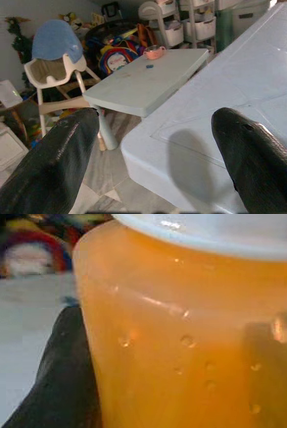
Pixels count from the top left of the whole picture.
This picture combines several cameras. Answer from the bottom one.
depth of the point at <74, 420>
Around 5.9 cm.
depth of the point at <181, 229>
Around 5.8 cm.
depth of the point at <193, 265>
Around 5.8 cm.
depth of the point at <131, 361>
Around 5.9 cm.
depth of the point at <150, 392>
Around 5.9 cm.
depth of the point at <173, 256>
Around 5.9 cm.
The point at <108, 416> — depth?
I'd say 6.5 cm.
